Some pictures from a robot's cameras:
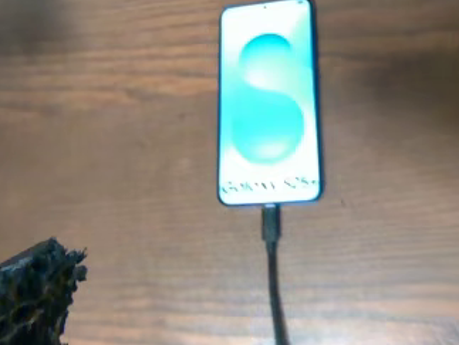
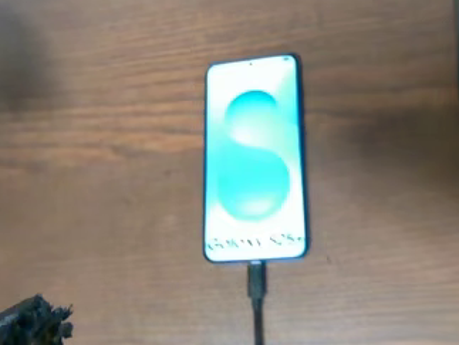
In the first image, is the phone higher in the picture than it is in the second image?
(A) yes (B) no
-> (A) yes
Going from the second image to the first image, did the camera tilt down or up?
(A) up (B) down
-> (B) down
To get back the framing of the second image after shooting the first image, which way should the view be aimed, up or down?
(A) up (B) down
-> (A) up
